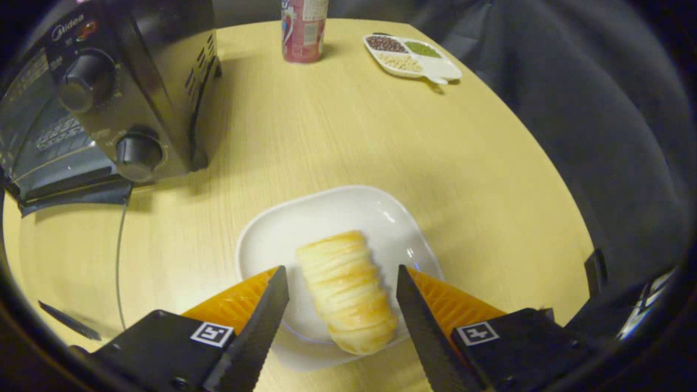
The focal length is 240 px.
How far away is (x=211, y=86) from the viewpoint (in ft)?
0.819

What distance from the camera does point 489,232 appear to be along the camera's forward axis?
210mm

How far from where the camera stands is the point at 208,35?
0.619ft

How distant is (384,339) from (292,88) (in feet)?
1.018

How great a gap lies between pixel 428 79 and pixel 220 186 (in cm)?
32.7

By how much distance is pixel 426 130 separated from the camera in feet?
0.850

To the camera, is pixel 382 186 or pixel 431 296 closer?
pixel 431 296

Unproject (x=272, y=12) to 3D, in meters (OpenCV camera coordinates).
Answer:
(-0.185, -0.501, 0.399)

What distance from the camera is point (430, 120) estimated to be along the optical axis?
0.268m

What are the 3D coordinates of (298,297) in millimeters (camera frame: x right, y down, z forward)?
(-36, 87, 163)

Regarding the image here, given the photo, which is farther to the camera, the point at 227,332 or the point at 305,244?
the point at 305,244

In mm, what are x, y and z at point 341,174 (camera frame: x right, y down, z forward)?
(-7, -22, 218)

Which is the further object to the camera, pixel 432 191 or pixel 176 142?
pixel 432 191

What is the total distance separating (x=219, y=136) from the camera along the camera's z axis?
0.740ft

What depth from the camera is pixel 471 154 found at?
253 millimetres

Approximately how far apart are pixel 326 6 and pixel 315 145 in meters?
0.249

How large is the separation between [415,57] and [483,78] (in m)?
0.577

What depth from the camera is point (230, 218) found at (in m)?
0.186

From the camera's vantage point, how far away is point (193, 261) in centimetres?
16.6

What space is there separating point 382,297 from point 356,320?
27 mm

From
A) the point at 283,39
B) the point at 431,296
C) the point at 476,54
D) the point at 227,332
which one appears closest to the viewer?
the point at 227,332

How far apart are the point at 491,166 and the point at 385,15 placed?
1.843ft

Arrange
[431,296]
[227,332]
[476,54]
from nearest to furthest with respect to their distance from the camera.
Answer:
[227,332] → [431,296] → [476,54]
